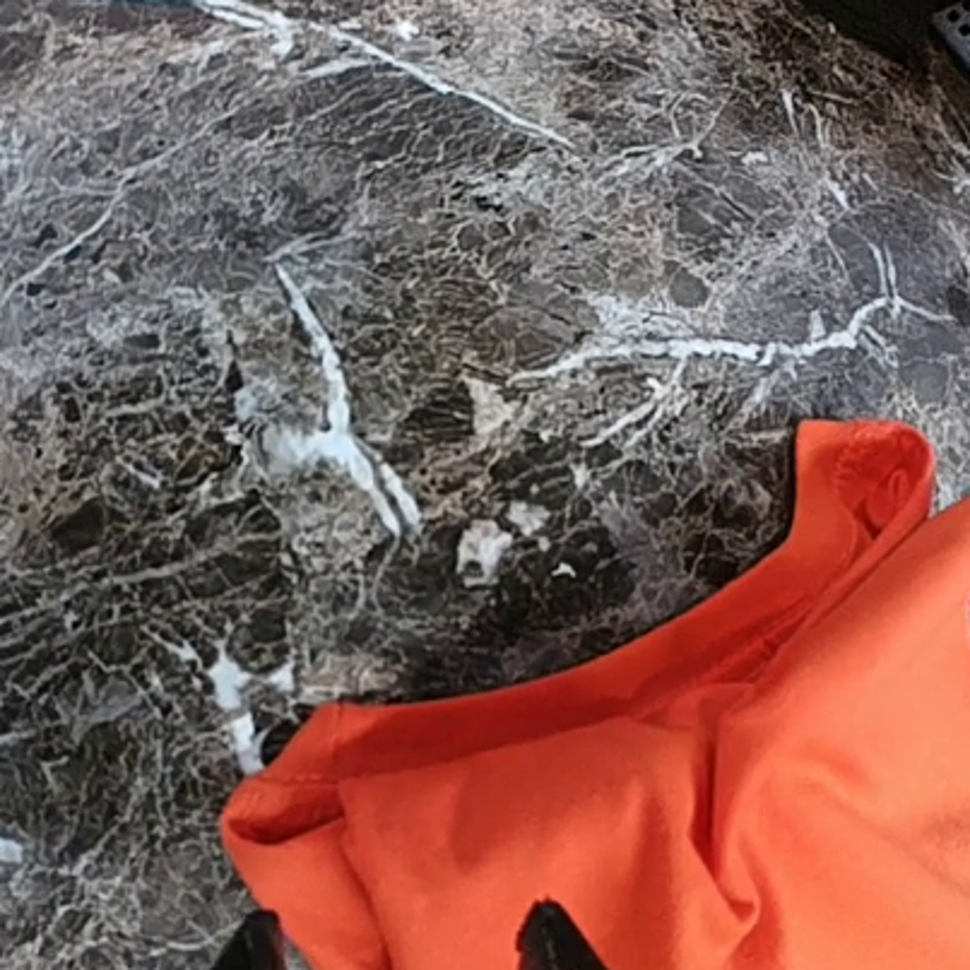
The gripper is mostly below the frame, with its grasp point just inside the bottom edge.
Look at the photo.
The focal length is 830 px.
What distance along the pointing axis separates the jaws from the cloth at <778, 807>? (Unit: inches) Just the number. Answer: 1.7
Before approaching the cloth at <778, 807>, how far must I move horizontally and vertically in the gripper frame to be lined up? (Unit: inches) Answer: 2.9 right, 0.9 down
